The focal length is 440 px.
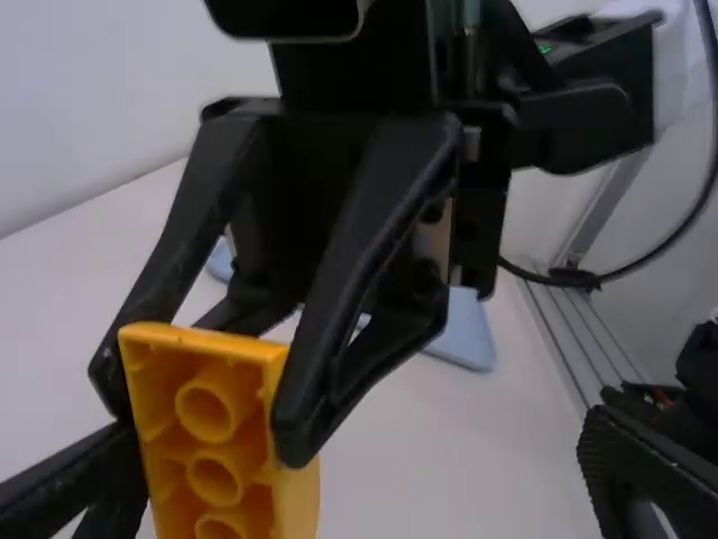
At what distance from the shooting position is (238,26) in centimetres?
11.7

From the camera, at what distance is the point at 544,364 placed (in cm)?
61.6

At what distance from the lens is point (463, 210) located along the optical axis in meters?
0.142

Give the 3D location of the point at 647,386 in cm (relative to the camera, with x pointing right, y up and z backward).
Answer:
(34.6, -14.0, -53.8)

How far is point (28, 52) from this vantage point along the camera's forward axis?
42.3 cm

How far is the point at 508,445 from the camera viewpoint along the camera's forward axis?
44.6cm

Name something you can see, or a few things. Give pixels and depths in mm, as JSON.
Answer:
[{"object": "yellow block", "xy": [222, 444], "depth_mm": 84}]

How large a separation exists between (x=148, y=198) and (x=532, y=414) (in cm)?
58.8

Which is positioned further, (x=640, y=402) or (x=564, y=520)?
(x=640, y=402)

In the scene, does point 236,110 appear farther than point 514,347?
No

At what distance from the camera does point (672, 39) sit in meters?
0.191

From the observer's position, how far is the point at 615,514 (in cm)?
8.2

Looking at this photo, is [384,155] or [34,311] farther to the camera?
[34,311]

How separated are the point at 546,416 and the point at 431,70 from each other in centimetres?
48.7

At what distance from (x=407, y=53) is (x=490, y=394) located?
1.496 feet

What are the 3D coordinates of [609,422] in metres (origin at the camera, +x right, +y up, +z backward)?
(0.047, -0.029, -0.084)

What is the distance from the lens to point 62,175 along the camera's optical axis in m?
0.523
